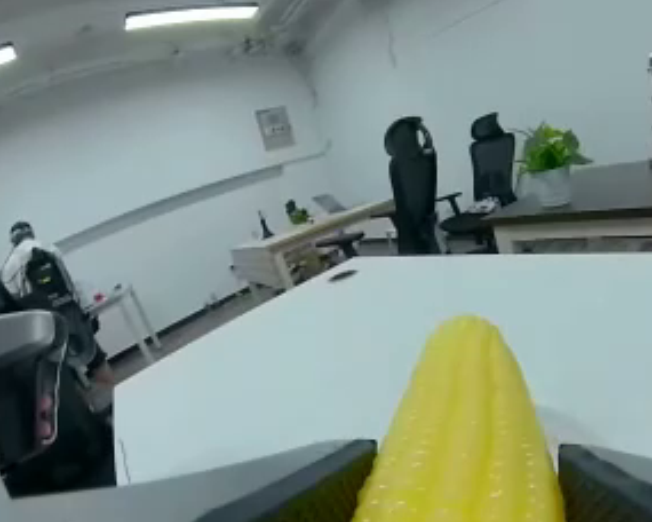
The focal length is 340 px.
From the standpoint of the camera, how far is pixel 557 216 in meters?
0.697

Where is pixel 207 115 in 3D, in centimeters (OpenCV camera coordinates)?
(-164.5, -187.6, 468.0)

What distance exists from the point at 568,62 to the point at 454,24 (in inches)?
49.11

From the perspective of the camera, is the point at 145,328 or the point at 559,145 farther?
the point at 145,328

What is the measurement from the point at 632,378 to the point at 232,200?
5.030m

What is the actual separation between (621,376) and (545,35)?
3.021 metres

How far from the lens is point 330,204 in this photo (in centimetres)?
288.7

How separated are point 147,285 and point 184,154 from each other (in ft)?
5.376

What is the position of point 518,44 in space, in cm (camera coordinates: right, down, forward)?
(143.5, -186.3, 231.3)

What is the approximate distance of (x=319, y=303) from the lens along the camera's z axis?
67.7 centimetres

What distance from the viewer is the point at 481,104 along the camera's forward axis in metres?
2.843

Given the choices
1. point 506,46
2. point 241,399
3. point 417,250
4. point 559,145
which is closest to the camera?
point 241,399

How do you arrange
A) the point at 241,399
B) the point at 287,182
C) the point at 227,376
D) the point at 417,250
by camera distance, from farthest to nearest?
1. the point at 287,182
2. the point at 417,250
3. the point at 227,376
4. the point at 241,399

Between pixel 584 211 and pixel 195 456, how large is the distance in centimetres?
83.2

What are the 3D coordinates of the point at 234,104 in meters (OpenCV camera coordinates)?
(-1.342, -2.111, 4.839)

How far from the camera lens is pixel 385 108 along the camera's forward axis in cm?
401.6

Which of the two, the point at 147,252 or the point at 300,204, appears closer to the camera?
the point at 147,252

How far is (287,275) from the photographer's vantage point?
2.162 m

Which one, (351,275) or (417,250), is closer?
(351,275)

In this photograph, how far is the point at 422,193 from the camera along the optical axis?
5.283ft

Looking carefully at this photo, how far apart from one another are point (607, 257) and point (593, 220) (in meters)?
0.336

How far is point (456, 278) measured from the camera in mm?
528

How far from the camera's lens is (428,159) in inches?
64.89
